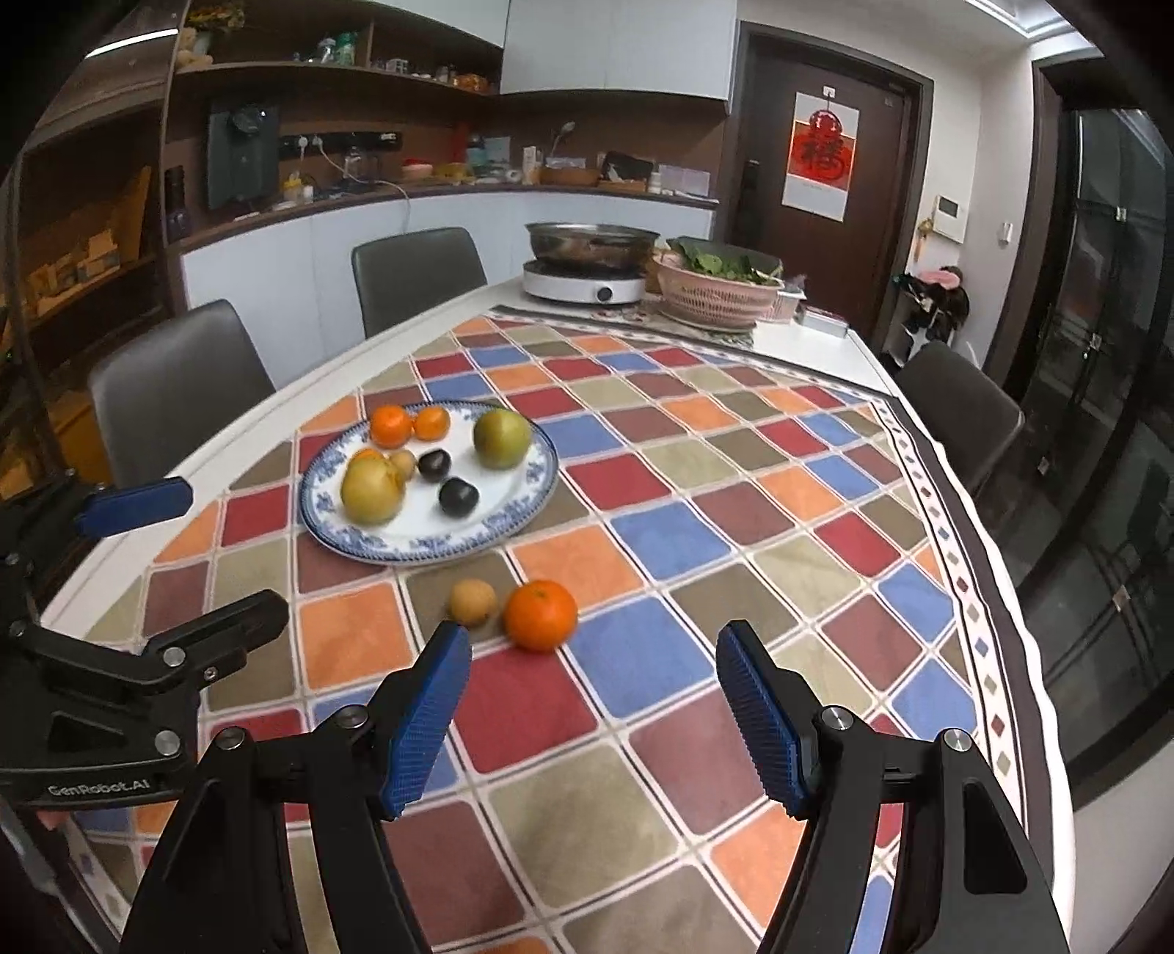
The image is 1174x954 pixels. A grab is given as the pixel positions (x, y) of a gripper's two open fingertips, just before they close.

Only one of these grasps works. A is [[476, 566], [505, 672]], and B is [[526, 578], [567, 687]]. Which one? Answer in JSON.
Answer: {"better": "B", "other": "slips"}

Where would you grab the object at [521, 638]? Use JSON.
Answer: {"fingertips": [[486, 627], [596, 627]]}

